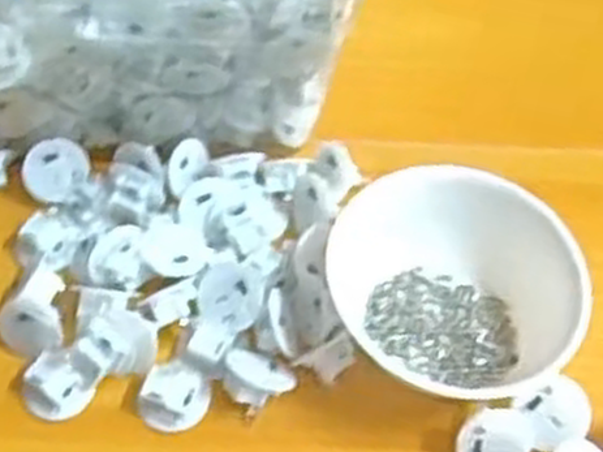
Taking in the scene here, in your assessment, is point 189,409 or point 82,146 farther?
point 82,146

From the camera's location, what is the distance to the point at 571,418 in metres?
0.467

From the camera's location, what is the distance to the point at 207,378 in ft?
1.574

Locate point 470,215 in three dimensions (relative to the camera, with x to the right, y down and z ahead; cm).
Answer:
(8.3, -0.6, 51.0)

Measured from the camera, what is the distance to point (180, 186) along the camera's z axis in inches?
20.67

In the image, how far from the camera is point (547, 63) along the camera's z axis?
0.591m

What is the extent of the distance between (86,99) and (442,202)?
7.24 inches

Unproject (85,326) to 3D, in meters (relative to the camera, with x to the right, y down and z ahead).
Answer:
(-0.099, 0.045, 0.476)

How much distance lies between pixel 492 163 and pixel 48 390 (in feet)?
0.834

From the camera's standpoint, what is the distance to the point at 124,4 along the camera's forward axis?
18.12 inches

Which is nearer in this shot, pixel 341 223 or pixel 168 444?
pixel 168 444

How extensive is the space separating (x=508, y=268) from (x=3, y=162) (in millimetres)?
260

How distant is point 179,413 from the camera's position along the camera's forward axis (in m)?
0.475

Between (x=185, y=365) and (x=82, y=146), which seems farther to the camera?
(x=82, y=146)

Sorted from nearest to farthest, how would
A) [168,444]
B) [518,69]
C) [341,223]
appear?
1. [168,444]
2. [341,223]
3. [518,69]

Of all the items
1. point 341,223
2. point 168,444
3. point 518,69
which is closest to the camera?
point 168,444

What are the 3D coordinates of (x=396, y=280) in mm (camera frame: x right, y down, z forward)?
(47, 26, 518)

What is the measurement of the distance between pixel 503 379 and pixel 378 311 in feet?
0.214

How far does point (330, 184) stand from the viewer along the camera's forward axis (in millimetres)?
525

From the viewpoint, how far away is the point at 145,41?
1.507 ft

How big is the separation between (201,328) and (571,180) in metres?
0.212

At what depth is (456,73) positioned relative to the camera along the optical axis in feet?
1.944

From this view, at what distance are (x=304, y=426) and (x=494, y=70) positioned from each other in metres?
0.239
